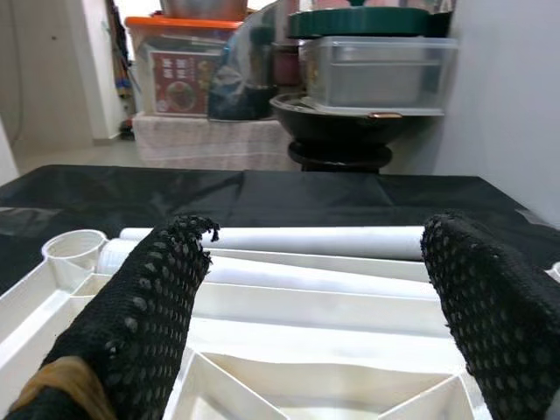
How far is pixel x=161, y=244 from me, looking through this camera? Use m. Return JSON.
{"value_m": 0.076}

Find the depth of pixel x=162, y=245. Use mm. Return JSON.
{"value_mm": 76}

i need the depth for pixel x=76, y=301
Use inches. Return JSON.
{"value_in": 10.8}

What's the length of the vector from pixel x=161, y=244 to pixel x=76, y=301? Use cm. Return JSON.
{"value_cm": 24.6}

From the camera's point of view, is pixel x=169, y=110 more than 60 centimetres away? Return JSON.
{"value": true}

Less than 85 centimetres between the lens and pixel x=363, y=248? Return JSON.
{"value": true}

